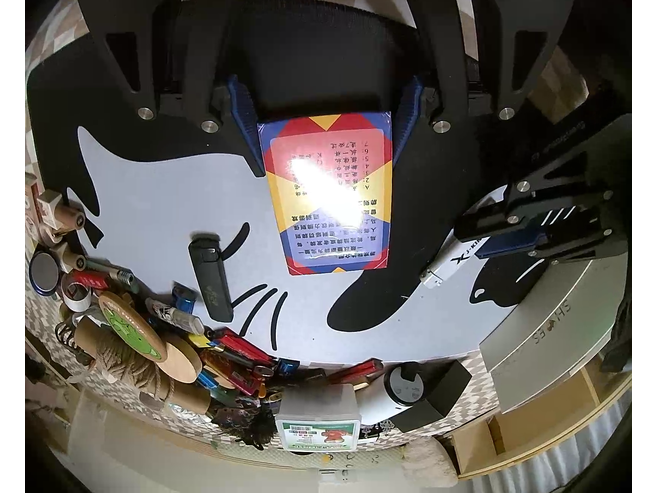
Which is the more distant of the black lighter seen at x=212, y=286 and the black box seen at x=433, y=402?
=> black box
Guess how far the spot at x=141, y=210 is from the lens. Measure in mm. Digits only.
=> 127
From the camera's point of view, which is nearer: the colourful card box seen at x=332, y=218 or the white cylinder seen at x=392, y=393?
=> colourful card box
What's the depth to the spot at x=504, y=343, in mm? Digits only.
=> 216
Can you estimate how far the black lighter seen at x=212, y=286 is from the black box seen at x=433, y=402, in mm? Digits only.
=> 288
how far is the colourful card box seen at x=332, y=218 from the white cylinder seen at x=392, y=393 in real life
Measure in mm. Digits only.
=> 240
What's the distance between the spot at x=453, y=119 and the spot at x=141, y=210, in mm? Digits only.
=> 187
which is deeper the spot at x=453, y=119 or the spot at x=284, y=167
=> spot at x=284, y=167
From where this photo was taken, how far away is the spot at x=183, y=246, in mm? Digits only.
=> 145
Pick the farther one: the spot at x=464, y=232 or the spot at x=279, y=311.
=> spot at x=279, y=311
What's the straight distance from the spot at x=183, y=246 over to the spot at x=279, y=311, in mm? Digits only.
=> 92
